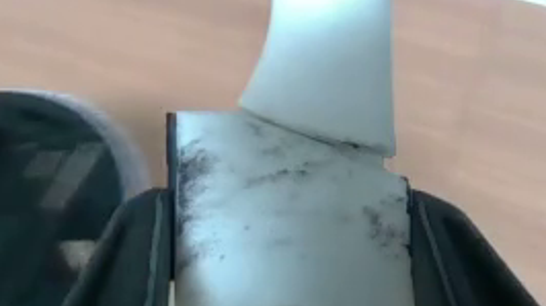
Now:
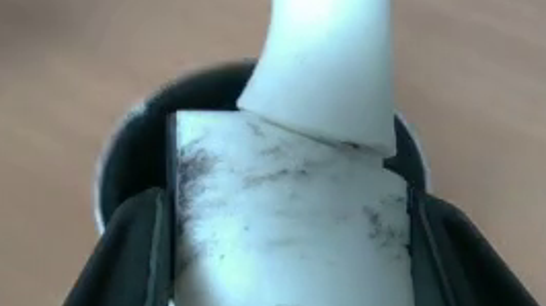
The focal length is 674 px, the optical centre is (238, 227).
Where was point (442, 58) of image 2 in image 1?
[242, 49]
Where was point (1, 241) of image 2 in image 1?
out of view
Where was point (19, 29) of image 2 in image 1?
out of view
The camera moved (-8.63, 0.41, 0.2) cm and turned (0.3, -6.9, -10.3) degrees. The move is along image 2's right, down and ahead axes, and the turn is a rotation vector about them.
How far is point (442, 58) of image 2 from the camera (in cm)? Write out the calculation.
In image 1: (242, 49)
Lens distortion: small
Without the rotation = (242, 49) rotated by (-0.3, 6.9, 10.3) degrees = (355, 62)
Disparity in x = 355 - 442 = -87 px
Pixels from centre = 355 - 238 = 117 px
Depth = (focal length · move right - pixels from centre · move ahead) / disparity = (674 · (-8.63) - 117 · 0.2) / (-87) = (-5816.62 - 23.4) / (-87) = -5840.02 / (-87) = 67.1 cm
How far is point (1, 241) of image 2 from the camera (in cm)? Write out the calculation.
In image 1: out of view, so can't triangulate
Depth ≈ 54.8 cm
